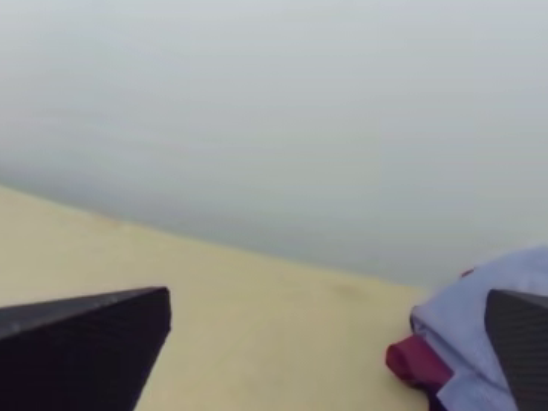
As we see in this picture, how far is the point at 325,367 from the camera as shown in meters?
0.414

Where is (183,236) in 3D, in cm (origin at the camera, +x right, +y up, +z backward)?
(-12.1, -4.2, -67.3)

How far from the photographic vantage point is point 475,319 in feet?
1.150

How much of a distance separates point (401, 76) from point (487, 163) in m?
0.146

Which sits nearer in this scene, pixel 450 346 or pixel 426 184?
pixel 450 346

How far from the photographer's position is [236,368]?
0.401m

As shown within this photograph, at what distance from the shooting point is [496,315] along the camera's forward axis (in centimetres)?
9.8

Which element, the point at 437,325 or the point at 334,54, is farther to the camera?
the point at 334,54

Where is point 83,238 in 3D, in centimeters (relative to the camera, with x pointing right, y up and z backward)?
(-22.5, -4.0, -57.4)

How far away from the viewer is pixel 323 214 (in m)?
0.623

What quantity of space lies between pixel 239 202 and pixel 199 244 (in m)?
0.076

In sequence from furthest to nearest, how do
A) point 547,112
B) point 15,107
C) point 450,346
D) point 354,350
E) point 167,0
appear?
point 15,107, point 167,0, point 547,112, point 354,350, point 450,346

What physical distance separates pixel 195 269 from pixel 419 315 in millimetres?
258

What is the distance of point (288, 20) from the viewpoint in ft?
1.828

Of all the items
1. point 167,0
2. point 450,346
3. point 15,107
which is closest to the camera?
point 450,346

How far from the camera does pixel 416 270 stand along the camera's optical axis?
2.038 feet

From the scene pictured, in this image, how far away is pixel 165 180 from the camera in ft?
2.146

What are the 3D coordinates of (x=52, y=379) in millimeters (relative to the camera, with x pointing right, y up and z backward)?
(-33, -26, -68)

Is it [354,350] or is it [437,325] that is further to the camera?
[354,350]

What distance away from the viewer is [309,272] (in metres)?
0.574

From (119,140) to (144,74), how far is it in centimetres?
9.5

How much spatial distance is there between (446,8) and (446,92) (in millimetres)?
97

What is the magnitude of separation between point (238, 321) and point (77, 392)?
399mm
